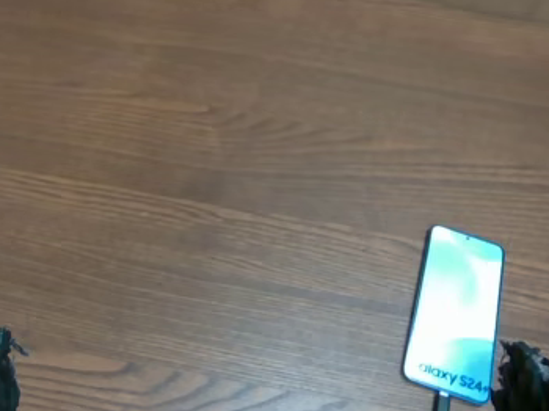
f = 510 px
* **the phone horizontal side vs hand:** right
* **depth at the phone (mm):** 466
